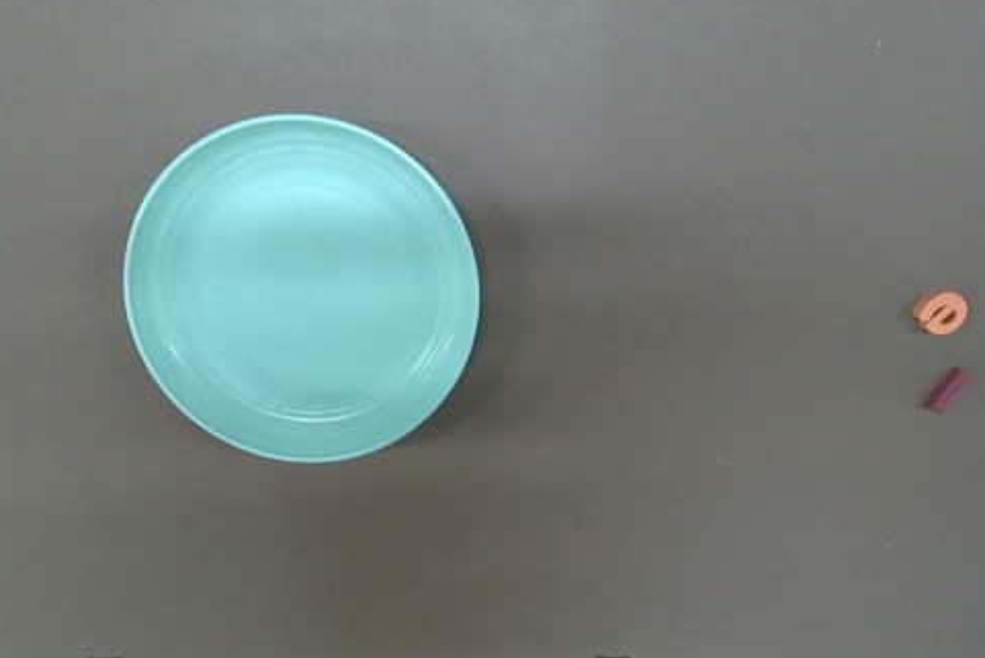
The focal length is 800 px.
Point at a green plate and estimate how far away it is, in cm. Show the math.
Location: (304, 273)
Edges: (125, 288), (478, 288)
Size in the image = 478 - 125 = 353 px
Real size ~ 19.6 cm
Depth = focal length * real size / size in the image = 800 * 19.6 / 353 = 44.4 cm
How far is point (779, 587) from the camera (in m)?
0.527
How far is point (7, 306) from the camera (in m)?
0.471
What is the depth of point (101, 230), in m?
0.455
